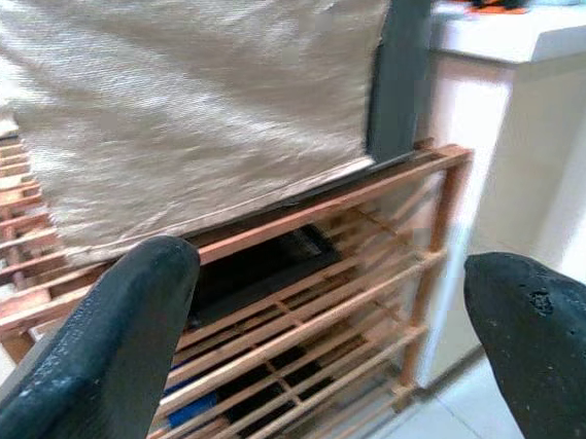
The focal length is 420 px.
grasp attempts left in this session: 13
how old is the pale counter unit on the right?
can't tell from the photo
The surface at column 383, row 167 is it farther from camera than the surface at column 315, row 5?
Yes
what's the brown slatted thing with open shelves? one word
Rack
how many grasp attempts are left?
13 attempts
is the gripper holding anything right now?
No, the jaws are apart with nothing held between them.
